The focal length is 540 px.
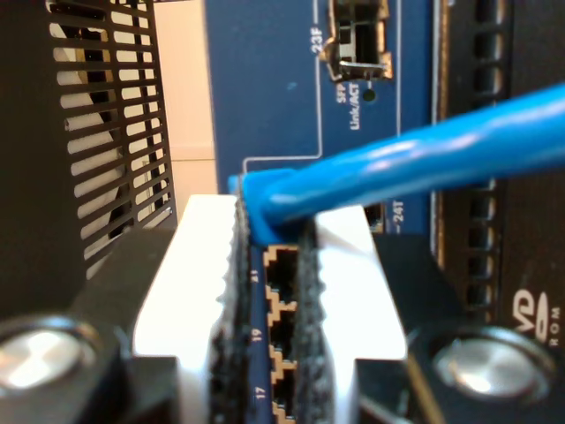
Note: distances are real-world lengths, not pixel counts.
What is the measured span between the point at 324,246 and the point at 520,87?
0.048 m

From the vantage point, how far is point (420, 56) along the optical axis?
0.109m

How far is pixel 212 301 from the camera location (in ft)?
0.249

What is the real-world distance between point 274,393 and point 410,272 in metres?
0.065

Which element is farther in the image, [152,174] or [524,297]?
[152,174]

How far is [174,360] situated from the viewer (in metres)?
0.066

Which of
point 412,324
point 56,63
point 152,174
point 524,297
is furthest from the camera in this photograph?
point 152,174

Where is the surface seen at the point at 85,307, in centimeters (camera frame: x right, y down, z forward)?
(-2.8, 1.3, 7.4)

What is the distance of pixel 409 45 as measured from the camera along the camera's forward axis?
108mm

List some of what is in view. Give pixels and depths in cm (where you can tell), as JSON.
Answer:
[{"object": "blue cable", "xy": [388, 167]}, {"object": "blue switch", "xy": [266, 79], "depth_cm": 11.3}]

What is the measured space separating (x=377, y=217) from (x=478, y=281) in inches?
1.00

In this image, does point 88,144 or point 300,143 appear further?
point 88,144

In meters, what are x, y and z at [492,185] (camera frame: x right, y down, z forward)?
(0.040, -0.005, 0.107)

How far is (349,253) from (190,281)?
2.6cm

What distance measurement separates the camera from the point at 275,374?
0.433 feet

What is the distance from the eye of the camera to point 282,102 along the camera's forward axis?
0.114 m

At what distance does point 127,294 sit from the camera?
0.077 meters

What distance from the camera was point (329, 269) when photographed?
8.3 centimetres
